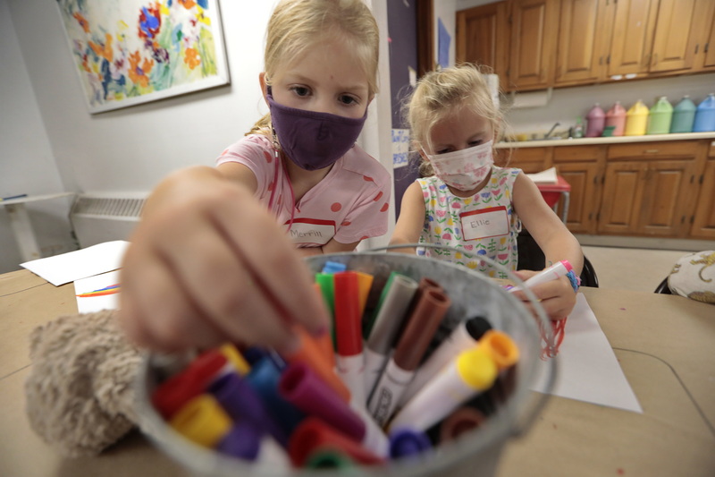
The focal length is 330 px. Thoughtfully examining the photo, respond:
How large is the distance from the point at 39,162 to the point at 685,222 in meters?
4.36

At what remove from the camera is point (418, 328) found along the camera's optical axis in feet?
0.69

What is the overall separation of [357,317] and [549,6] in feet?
10.4

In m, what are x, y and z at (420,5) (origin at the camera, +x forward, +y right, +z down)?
(1.60, 0.31, -1.14)

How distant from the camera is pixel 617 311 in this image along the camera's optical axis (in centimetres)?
46

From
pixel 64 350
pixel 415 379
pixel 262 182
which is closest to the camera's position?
pixel 415 379

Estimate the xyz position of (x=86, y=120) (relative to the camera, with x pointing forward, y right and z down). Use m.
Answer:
(1.88, -1.56, -0.68)

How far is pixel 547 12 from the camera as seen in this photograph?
8.00ft

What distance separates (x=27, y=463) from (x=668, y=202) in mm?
3207

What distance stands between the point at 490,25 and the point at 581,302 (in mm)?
2907

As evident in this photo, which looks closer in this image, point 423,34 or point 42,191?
point 423,34

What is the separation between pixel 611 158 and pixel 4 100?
3975 millimetres

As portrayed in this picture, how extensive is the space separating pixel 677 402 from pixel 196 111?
1.65 metres

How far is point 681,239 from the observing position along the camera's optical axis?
232cm

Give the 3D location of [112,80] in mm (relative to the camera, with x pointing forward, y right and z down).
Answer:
(1612, -1210, -780)

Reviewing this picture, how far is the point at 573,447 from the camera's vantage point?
0.88ft

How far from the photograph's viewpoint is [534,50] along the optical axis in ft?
8.40

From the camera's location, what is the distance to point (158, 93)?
145 centimetres

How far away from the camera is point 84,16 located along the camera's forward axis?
1.58 m

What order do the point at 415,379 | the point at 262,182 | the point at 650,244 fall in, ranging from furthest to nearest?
the point at 650,244 → the point at 262,182 → the point at 415,379

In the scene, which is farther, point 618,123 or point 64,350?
point 618,123

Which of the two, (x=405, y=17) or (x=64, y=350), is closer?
(x=64, y=350)

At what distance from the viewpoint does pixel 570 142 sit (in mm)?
2371
